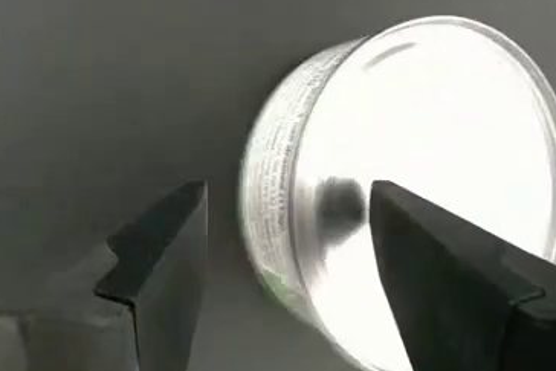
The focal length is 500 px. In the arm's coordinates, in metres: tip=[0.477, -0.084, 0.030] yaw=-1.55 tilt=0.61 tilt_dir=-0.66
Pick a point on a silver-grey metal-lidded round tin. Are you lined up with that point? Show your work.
Silver-grey metal-lidded round tin: at (419, 109)
Where the gripper would land if it went straight down: (288, 210)
Offset right in the picture ≈ 0.034 m
Offset up in the picture ≈ 0.024 m
Picture right, in the arm's axes = (cos(yaw), sin(yaw)) = (cos(-1.55), sin(-1.55)) = (0.021, -1.000)
Picture up, in the arm's axes = (-sin(yaw), cos(yaw)) = (1.000, 0.021)
Move = offset right × picture right + offset up × picture up = 0.034 × (0.021, -1.000) + 0.024 × (1.000, 0.021) = (0.025, -0.033) m
New position = tip + move = (0.477, -0.084) + (0.025, -0.033) = (0.502, -0.117) m
Length of the move = √(0.025² + (-0.033)²) = 0.041 m
Lined up (within 0.02 m)? 0.041 ≥ 0.02, so no
